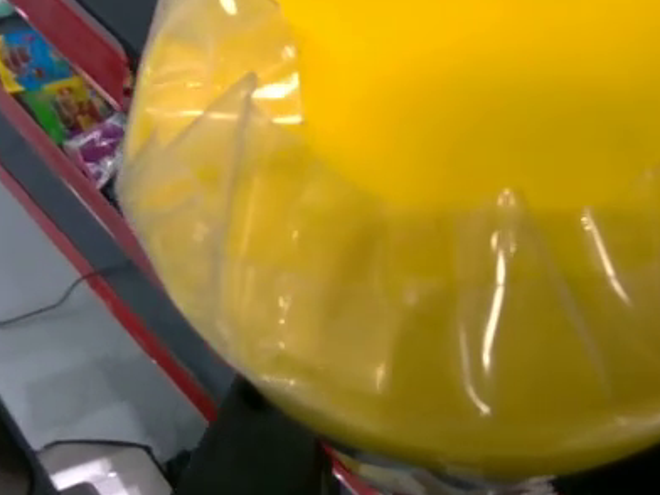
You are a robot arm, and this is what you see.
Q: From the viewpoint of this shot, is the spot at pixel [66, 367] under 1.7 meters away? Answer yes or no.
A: yes
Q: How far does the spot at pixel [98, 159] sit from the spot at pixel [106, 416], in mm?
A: 593
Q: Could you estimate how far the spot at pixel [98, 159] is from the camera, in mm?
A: 860
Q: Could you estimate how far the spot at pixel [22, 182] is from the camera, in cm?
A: 132.9
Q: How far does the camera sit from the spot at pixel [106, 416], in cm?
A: 119.0
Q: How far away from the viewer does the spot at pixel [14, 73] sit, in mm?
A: 938
